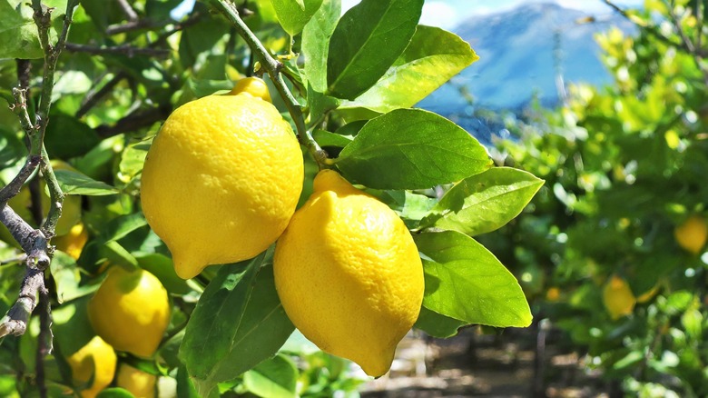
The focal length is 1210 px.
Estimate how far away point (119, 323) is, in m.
0.683
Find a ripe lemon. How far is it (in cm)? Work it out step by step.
Location: (349, 273)
Opposite edges: (320, 172), (378, 375)
Size in pixels = √((378 - 320)² + (375 - 172)²) = 211 px
True size ≈ 9.3 cm
Depth = focal length · true size / size in pixels = 1210 · 9.3 / 211 = 53.3 cm
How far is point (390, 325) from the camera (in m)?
0.531
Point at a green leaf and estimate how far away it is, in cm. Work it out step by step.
Location: (410, 153)
Opposite edges: (339, 154), (485, 151)
Size in pixels = √((485 - 339)² + (154 - 151)²) = 146 px
True size ≈ 6.6 cm
Depth = focal length · true size / size in pixels = 1210 · 6.6 / 146 = 54.7 cm
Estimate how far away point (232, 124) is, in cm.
52.7
